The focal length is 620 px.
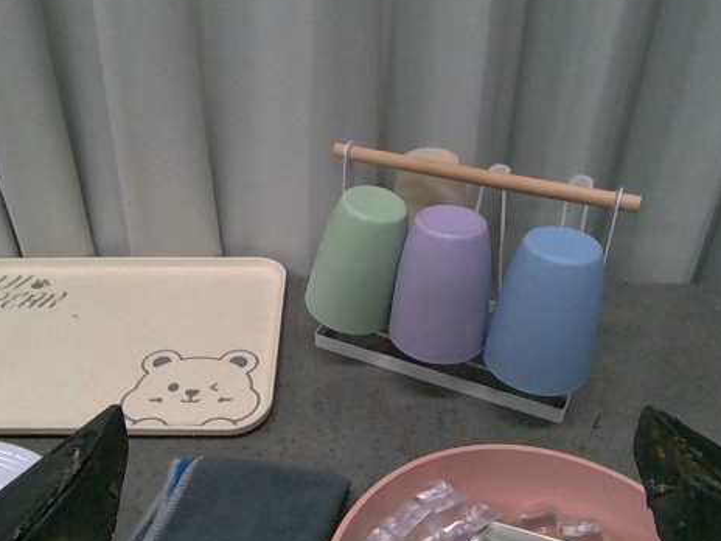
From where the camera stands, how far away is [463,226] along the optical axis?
0.451 meters

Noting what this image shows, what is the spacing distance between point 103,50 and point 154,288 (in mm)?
247

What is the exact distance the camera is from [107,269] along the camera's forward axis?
68.9 centimetres

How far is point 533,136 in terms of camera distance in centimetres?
66.9

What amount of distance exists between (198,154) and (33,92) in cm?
16.5

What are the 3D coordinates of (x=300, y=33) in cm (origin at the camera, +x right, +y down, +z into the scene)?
(-5.5, -21.7, 56.7)

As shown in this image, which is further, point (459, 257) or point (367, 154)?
point (367, 154)

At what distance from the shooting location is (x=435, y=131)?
0.636m

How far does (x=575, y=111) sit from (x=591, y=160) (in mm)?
53

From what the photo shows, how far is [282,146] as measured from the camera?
62.9 cm

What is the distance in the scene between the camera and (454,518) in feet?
1.084

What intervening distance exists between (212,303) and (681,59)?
527 millimetres

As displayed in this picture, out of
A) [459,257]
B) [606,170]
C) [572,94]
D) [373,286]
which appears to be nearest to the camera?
[459,257]

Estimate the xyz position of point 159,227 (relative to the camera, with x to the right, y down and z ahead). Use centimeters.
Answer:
(-22.1, -4.7, 66.7)

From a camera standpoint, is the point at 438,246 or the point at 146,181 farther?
the point at 146,181

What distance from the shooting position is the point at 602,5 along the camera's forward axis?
577mm

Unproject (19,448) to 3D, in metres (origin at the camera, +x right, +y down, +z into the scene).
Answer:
(-0.241, 0.126, 0.418)

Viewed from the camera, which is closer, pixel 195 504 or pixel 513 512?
pixel 513 512

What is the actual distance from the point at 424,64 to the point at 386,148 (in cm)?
9.6

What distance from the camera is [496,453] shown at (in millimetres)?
344

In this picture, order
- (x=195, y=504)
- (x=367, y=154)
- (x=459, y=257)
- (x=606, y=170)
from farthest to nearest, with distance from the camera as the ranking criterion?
(x=606, y=170) → (x=367, y=154) → (x=459, y=257) → (x=195, y=504)

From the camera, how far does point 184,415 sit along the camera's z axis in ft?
1.606

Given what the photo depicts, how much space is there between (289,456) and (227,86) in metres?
0.363
